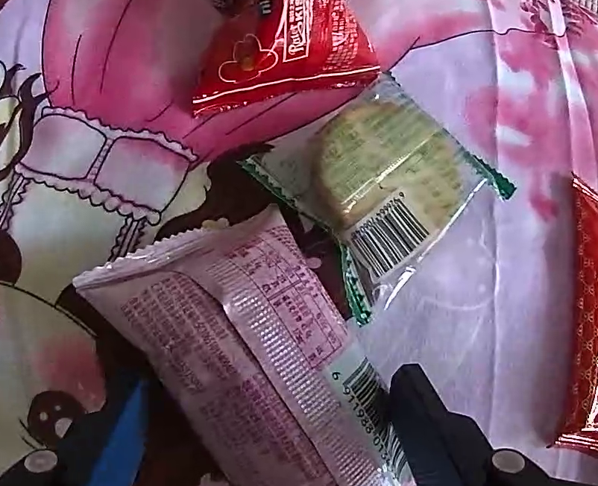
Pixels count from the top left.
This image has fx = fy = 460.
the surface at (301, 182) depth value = 13.7 cm.
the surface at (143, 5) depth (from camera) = 15.6 cm.
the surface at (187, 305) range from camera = 10.1 cm.
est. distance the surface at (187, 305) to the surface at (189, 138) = 7.0 cm.
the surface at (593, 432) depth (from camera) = 13.9 cm.
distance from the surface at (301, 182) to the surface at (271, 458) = 7.9 cm.
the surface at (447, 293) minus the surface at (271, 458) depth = 5.6 cm.
